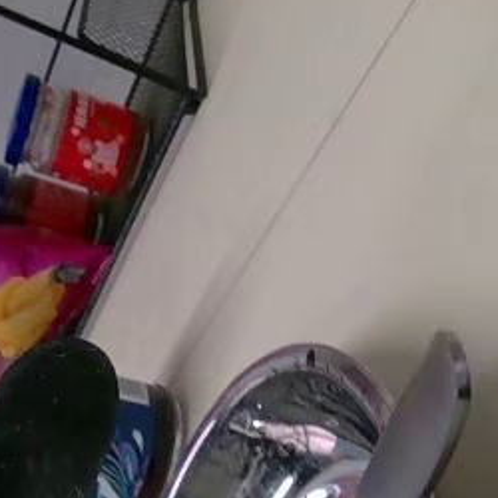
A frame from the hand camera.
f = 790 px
Out of the round shiny metal dish and the jar seen at x=70, y=136, the one further from the camera is the jar.
The jar seen at x=70, y=136 measures 8 centimeters across.
